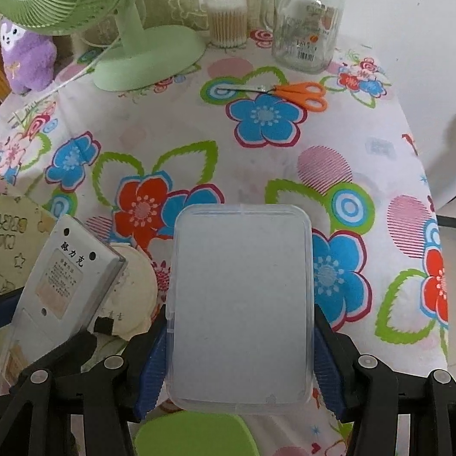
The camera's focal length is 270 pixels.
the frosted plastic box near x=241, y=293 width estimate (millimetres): 57
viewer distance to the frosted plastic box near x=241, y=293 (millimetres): 98
